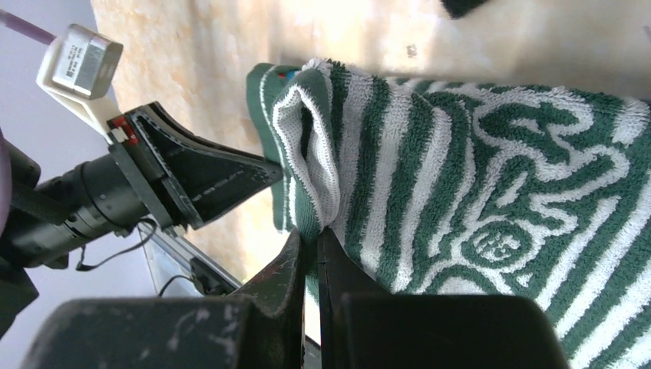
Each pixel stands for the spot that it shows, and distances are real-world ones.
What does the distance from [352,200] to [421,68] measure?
9.7cm

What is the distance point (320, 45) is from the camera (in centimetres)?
23.6

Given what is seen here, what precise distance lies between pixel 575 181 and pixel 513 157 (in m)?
0.03

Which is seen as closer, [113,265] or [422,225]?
[422,225]

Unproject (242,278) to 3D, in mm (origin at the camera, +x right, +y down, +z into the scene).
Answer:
(-117, 128, 462)

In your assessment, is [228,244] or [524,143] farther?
[228,244]

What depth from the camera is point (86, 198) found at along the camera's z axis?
23.2cm

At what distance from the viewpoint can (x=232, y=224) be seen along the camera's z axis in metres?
0.42

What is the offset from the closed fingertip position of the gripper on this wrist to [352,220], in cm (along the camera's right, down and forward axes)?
(1.7, -0.4, 1.3)

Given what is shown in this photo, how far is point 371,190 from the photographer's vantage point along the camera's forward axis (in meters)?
0.16

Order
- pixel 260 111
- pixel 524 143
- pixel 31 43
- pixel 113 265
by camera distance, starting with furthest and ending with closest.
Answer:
pixel 113 265, pixel 31 43, pixel 260 111, pixel 524 143

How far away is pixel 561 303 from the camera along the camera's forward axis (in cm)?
16.4

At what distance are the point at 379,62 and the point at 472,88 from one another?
0.220 ft

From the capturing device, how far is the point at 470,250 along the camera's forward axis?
169mm

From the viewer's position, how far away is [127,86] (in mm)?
466

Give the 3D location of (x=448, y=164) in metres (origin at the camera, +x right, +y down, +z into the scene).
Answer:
(0.055, -0.010, 0.148)

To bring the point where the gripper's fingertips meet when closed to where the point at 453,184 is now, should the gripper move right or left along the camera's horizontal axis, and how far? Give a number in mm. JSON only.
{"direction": "right", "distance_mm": 63}

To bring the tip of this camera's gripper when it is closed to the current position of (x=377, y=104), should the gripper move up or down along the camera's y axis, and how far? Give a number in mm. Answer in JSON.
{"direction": "up", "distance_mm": 55}

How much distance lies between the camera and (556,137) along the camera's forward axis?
14.3 cm

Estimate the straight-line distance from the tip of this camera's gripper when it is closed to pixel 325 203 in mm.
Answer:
21

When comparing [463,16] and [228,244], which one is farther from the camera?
[228,244]

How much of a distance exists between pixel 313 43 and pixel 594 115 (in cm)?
17.5

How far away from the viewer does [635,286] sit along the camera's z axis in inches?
5.76

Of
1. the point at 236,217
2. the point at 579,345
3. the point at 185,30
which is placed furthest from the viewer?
the point at 236,217

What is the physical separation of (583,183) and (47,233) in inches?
12.70

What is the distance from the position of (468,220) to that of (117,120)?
0.764 ft

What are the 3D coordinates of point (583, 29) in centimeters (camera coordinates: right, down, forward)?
(11.5, -7.0, 14.6)
